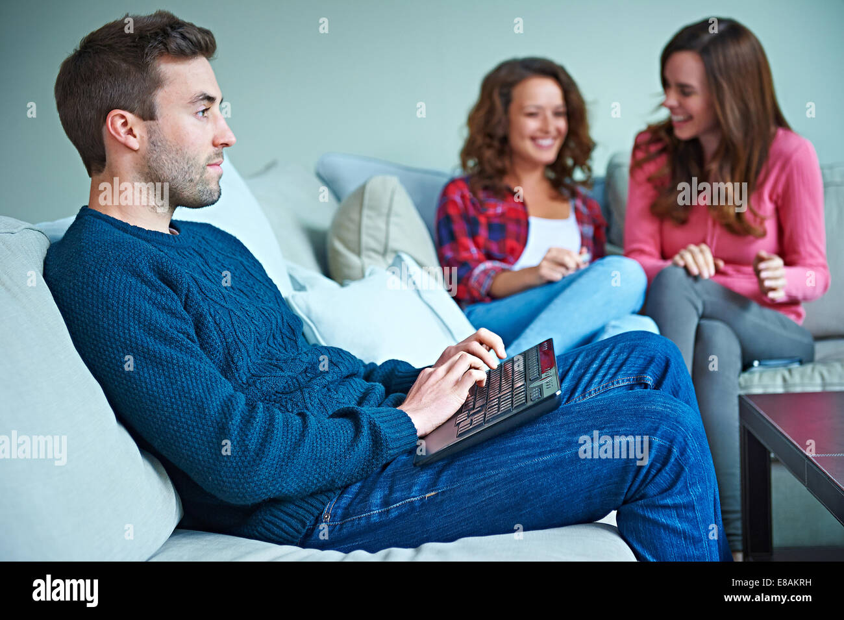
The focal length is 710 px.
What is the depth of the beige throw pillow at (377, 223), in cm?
185.4
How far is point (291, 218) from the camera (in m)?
2.035
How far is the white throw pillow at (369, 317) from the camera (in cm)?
141.6
